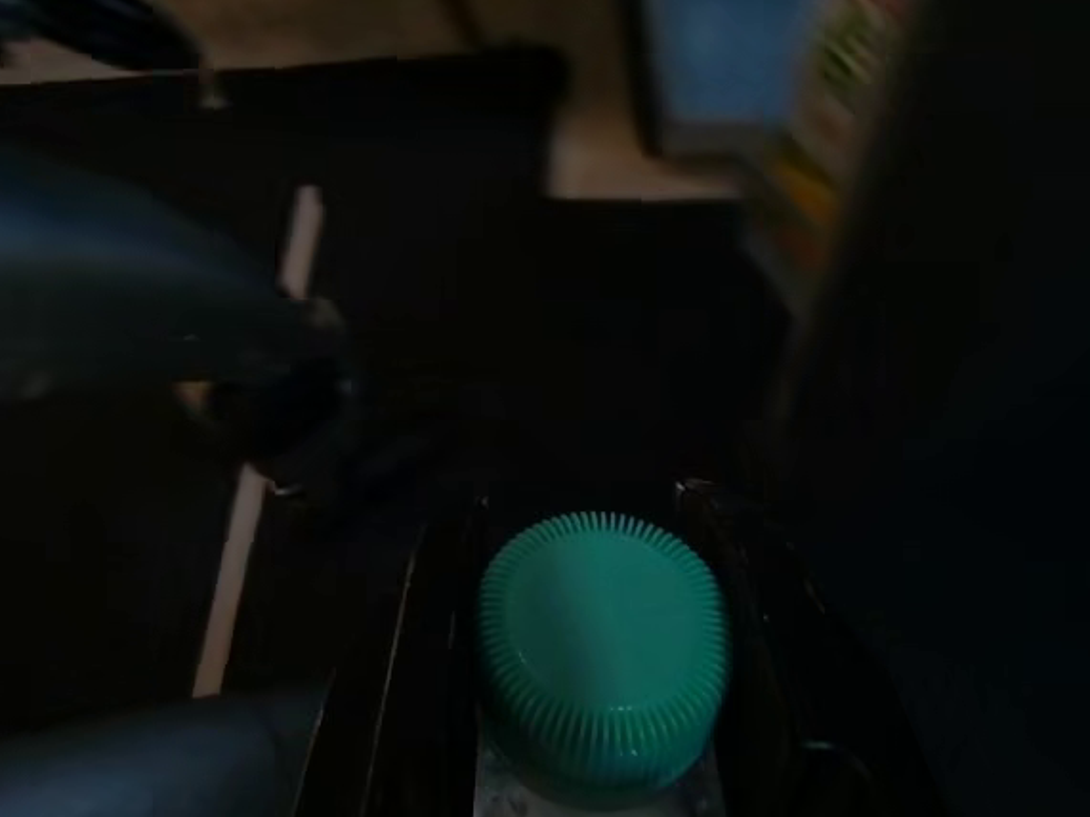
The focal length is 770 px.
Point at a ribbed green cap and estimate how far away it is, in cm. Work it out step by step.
Pixel: (602, 623)
Opposite edges: (604, 514), (604, 804)
Size in the image = 804 - 514 = 290 px
Real size ~ 2.9 cm
Depth = focal length * real size / size in the image = 770 * 2.9 / 290 = 7.7 cm
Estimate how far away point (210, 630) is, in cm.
70.1
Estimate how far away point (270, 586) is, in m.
0.703
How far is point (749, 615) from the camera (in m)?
0.077
